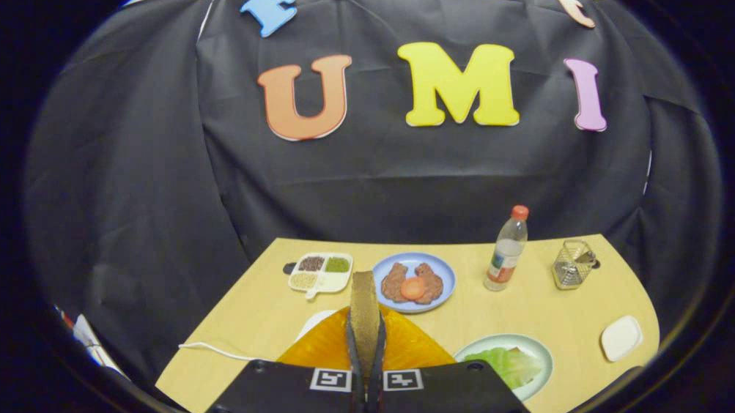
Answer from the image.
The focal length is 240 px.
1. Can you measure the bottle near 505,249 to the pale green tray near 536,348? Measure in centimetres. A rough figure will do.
Around 25 centimeters
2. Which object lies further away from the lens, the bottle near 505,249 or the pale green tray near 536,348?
The bottle
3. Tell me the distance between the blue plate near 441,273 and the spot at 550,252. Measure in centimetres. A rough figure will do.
Around 37 centimeters
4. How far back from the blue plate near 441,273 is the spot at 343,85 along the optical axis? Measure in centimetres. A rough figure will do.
Around 10 centimeters
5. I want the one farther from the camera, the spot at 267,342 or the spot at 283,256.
The spot at 283,256
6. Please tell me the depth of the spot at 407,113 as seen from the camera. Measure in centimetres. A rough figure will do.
Around 66 centimeters
